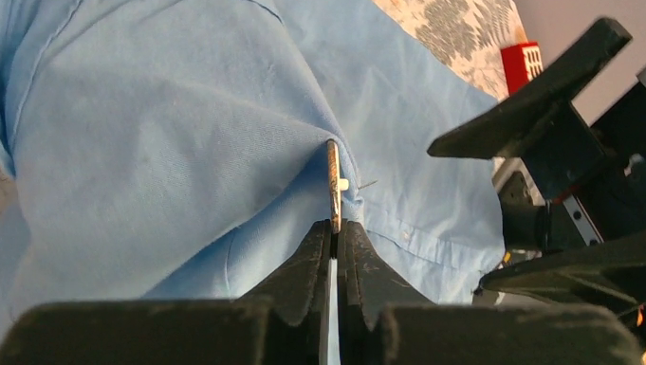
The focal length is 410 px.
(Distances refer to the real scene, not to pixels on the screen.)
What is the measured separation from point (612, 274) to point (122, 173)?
0.253m

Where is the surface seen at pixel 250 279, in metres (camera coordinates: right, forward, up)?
(-0.038, 0.222, -0.052)

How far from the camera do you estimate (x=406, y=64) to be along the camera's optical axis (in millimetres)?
457

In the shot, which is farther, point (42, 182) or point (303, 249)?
point (42, 182)

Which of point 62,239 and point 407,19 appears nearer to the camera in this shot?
point 62,239

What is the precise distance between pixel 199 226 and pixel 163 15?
0.123m

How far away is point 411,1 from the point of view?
0.481 m

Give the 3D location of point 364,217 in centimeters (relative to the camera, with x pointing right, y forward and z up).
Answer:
(4.2, 40.8, -3.5)

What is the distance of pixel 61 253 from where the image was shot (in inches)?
8.54

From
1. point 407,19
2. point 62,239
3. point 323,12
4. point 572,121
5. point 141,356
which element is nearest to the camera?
point 141,356

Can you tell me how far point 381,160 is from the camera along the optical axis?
0.422 meters

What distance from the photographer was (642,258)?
0.172 metres

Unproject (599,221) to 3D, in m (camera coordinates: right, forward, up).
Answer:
(0.166, 0.234, -0.023)

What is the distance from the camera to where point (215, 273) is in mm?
226

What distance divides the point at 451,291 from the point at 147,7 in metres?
0.408

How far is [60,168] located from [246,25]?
12.7 cm

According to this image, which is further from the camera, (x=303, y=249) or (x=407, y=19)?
(x=407, y=19)

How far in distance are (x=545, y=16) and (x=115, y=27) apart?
2.211 feet

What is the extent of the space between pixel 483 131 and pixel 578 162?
59 mm

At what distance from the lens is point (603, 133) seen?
0.234 meters

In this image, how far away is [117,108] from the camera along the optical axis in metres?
0.222

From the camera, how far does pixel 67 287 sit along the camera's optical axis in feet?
0.727

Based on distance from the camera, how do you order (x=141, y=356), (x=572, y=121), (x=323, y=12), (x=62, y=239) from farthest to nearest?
(x=323, y=12)
(x=572, y=121)
(x=62, y=239)
(x=141, y=356)
